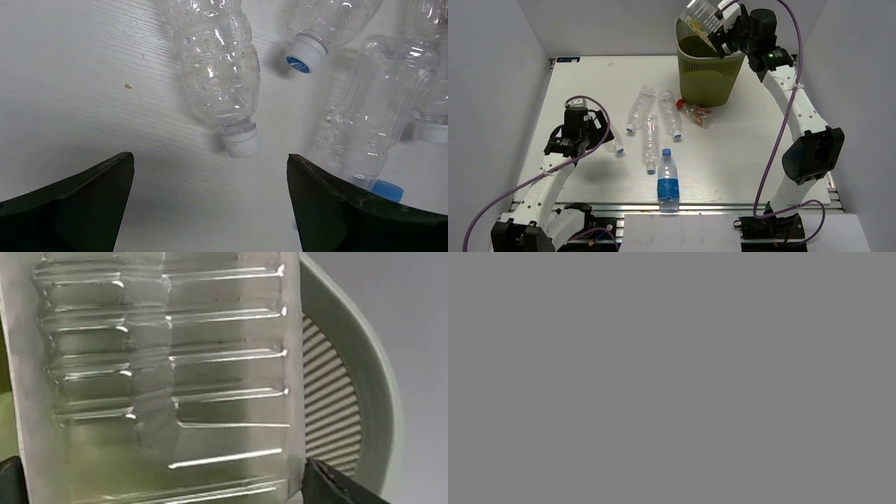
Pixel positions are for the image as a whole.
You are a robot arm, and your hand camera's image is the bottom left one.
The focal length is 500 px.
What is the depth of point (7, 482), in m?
0.131
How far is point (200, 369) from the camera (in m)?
0.138
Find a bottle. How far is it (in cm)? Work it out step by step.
Position in the image: (162, 355)
Endpoints: (16, 411), (302, 395)
Size in the image = √((302 − 16)² + (411 − 395)²) = 286 px
Actual size ≈ 8.0 cm
Depth = focal length × actual size ÷ size in the image = 500 × 8.0 ÷ 286 = 14.0 cm
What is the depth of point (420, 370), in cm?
39.1
